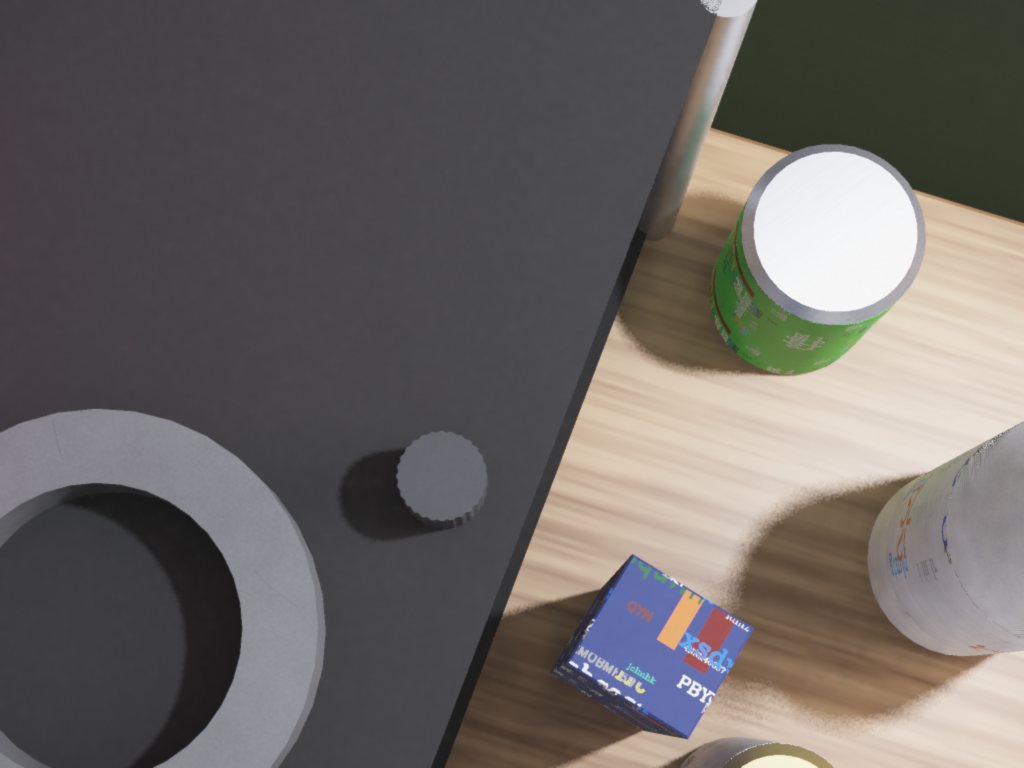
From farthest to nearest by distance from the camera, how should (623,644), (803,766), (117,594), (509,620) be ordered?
(509,620) → (803,766) → (623,644) → (117,594)

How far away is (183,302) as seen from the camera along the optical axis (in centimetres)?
56.7

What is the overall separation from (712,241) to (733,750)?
232 millimetres

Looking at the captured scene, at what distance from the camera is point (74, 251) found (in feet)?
1.867

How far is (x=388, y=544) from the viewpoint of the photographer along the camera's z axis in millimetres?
557

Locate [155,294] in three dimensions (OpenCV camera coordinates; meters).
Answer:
(-0.097, -0.024, 0.567)

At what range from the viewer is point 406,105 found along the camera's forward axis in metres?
0.576

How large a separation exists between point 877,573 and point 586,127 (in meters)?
0.312

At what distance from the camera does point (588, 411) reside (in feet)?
2.791

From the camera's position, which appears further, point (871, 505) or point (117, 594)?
point (871, 505)

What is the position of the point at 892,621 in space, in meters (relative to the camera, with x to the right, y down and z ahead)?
(0.153, 0.095, 0.835)

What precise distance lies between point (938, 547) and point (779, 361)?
0.138m

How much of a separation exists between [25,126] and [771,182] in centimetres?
28.1

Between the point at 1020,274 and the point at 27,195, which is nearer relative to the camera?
the point at 27,195

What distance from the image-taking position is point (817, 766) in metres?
0.698

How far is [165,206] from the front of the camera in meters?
0.571

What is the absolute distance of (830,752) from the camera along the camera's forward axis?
0.830 metres
